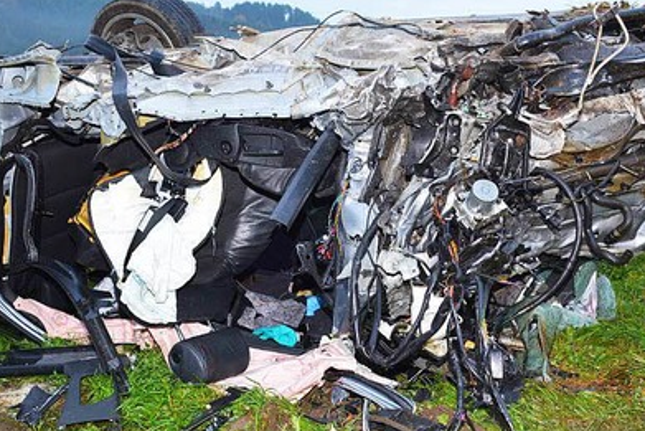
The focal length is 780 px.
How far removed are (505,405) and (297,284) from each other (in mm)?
1572

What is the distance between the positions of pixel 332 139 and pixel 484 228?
843 millimetres

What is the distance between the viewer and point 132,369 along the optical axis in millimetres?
4284

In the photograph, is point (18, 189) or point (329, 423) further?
point (18, 189)

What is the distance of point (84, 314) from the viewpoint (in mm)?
4334

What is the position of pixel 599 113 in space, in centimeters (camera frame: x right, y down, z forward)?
(129, -48, 366)

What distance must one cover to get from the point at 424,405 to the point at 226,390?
1.00 m

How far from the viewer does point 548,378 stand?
4.06m

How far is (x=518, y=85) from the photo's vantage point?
369 cm

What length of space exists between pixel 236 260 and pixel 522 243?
4.86 feet

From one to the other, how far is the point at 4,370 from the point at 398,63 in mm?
2701

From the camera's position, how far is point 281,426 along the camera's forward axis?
142 inches

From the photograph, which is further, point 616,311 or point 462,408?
point 616,311

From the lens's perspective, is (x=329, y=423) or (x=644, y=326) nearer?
(x=329, y=423)

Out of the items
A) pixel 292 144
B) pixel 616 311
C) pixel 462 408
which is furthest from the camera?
pixel 616 311

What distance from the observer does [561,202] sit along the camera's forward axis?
12.8 ft

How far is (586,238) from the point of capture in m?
3.81

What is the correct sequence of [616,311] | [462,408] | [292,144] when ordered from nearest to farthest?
[462,408]
[292,144]
[616,311]

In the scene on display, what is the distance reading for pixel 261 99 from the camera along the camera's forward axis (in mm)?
3832

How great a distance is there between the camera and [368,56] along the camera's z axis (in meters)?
4.02

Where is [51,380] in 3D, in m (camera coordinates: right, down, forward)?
(-1.50, 0.92, 4.33)

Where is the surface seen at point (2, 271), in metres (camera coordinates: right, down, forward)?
(-1.79, 0.32, 4.40)

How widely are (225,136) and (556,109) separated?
1661 millimetres
